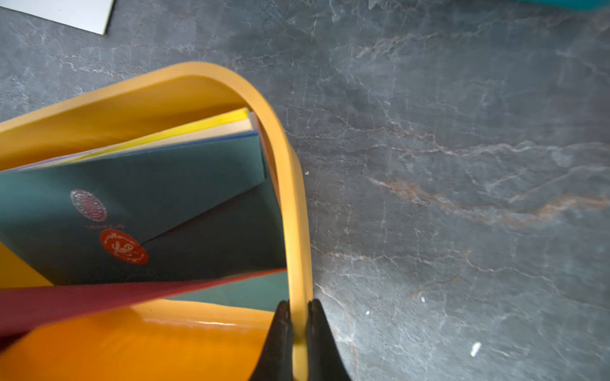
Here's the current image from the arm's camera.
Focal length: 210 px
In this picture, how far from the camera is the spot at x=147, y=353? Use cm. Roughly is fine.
Roughly 15 cm

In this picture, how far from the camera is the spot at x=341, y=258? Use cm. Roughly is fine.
Roughly 15 cm

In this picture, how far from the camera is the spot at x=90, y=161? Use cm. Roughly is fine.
Roughly 11 cm

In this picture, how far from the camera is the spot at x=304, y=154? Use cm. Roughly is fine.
Roughly 16 cm

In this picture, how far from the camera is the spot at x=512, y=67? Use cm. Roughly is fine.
Roughly 13 cm

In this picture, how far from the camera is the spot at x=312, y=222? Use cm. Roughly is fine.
Roughly 16 cm

